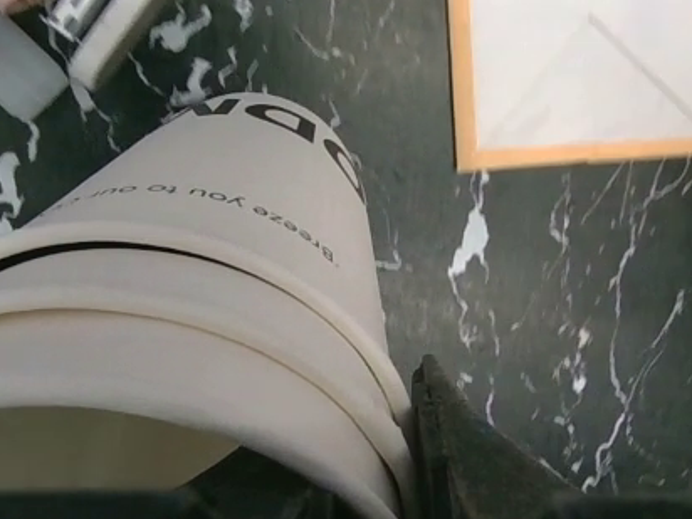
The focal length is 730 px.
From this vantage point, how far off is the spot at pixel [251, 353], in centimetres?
9.2 centimetres.
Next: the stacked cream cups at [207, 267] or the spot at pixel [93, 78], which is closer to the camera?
The stacked cream cups at [207, 267].
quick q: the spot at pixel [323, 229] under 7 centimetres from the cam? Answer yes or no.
No.
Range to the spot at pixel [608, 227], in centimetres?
29.7 centimetres.
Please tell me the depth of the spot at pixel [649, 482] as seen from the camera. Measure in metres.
0.335 metres.
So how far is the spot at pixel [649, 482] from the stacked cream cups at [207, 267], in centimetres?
30.5 centimetres.
